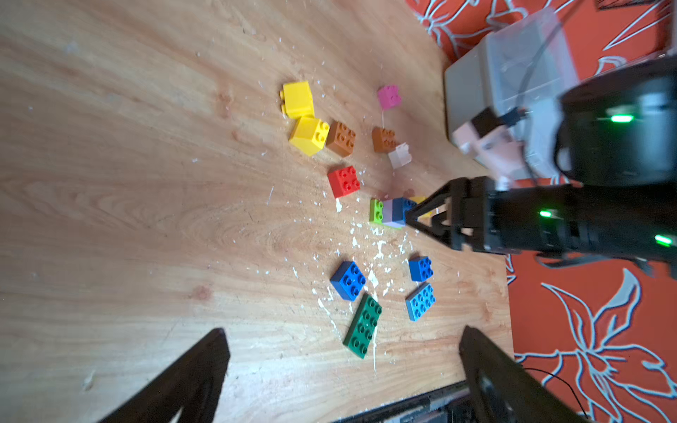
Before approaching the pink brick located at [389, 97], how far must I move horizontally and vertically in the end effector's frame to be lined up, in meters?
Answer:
To center the pink brick located at [389, 97] on the tool axis, the gripper moves 0.080 m right and 0.059 m up.
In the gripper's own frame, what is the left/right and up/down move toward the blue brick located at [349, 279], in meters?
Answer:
It's 0.009 m right and 0.115 m down in the gripper's frame.
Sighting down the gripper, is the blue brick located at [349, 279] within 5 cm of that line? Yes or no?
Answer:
No
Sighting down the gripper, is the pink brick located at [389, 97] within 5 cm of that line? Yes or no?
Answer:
No
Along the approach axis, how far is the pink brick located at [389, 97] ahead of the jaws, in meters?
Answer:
Around 0.367 m to go.
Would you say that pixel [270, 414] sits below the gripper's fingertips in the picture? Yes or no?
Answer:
Yes.
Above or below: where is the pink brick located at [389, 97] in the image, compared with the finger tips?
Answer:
In the image, the pink brick located at [389, 97] is above the finger tips.
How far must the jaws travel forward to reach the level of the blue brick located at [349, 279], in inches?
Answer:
About 6.0 in, forward only.
